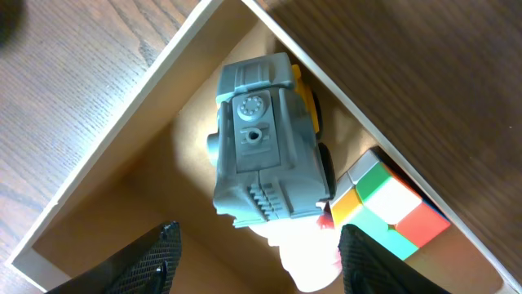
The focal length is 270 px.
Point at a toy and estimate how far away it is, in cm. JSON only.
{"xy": [271, 159], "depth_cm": 11.1}
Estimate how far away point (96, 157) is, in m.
0.121
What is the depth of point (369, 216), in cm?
17.7
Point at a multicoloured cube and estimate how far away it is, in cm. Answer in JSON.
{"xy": [376, 203], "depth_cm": 17.4}
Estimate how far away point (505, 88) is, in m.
0.180
